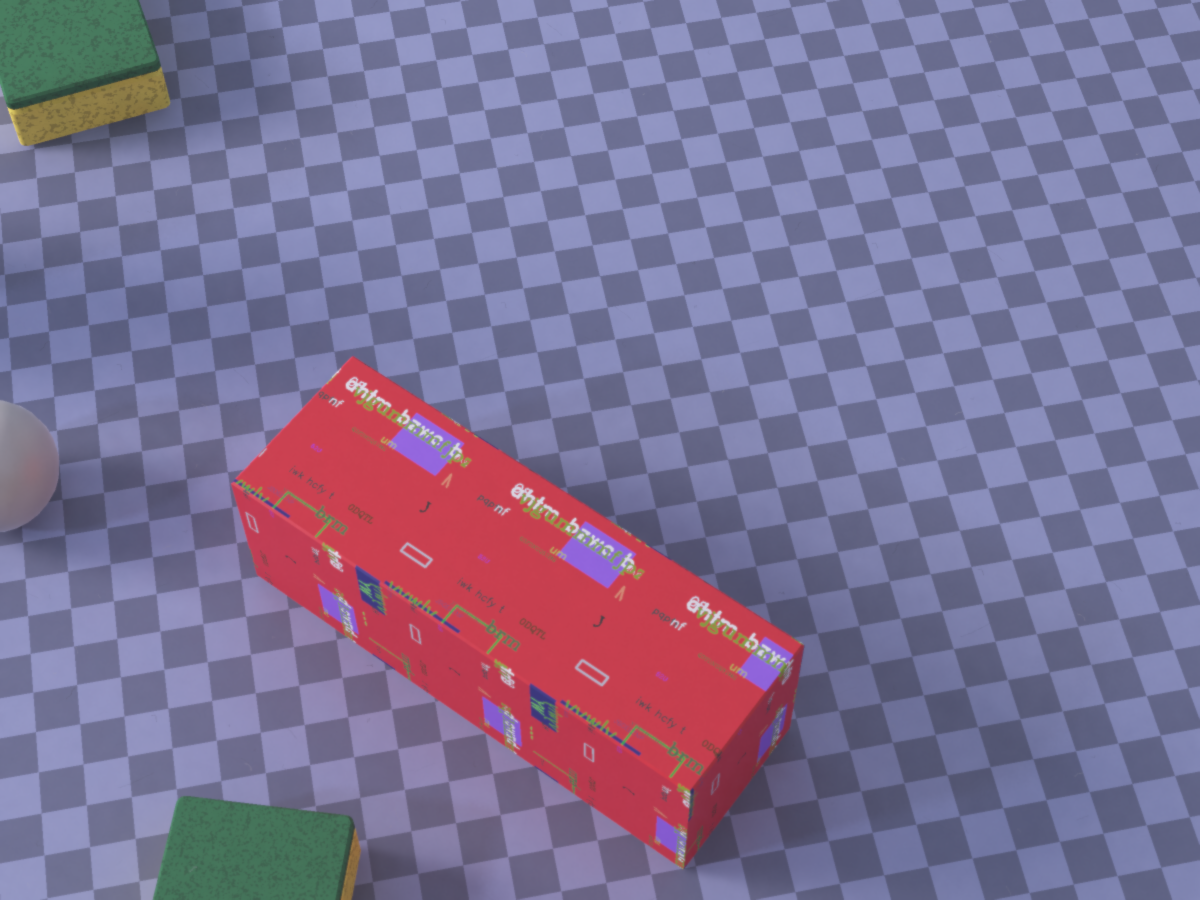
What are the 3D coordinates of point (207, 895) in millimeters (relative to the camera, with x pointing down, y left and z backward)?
(144, 127, -710)

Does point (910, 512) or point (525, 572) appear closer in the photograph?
point (525, 572)

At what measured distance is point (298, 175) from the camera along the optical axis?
0.899 metres

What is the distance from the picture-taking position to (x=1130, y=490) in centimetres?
82.1

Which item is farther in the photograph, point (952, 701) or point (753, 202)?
point (753, 202)

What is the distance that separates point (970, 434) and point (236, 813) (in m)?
0.310

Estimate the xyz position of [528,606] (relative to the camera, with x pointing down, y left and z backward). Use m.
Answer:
(0.051, 0.023, -0.720)

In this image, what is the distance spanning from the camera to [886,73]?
3.041ft

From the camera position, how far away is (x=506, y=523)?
0.736m

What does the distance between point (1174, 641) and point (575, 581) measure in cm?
22.5

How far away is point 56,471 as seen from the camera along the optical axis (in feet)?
2.618

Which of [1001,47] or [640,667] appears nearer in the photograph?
[640,667]

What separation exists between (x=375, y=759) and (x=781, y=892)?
148 mm

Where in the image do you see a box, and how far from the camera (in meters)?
[520,608], 0.720 meters

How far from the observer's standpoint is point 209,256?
0.877 metres

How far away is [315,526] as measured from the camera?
736 mm

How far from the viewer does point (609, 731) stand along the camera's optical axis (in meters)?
0.697

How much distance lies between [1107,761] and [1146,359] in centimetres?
17.2
